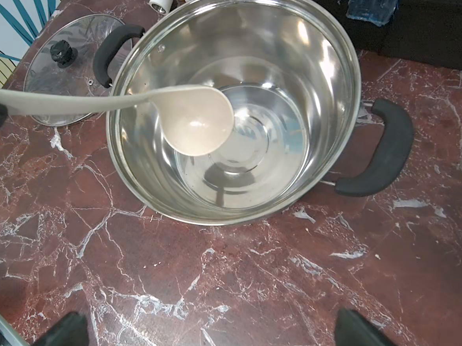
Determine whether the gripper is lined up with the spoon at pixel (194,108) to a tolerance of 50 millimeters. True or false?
True.
